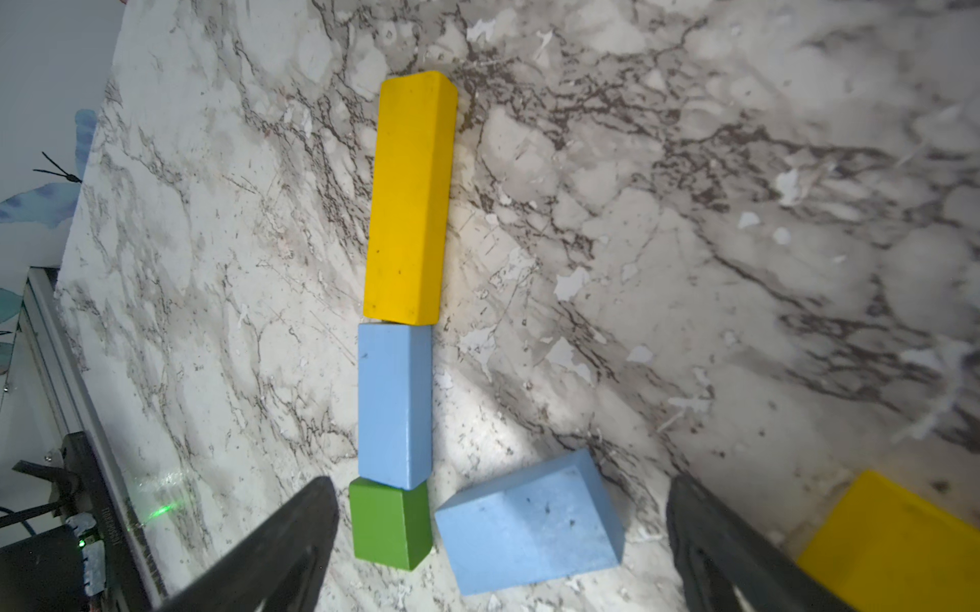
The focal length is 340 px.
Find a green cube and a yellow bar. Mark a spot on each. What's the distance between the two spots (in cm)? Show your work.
Green cube: pixel (389, 513), depth ≈ 13.8 cm
Yellow bar: pixel (416, 116), depth ≈ 13.2 cm
Gap across the image ≈ 14.6 cm
Depth gap = 13.8 − 13.2 = 0.6 cm
Total distance = √(gap across the image² + depth gap²) = √(14.6² + 0.6²) = 14.6 cm
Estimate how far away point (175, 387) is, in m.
0.246
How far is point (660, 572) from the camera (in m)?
0.109
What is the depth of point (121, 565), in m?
0.263
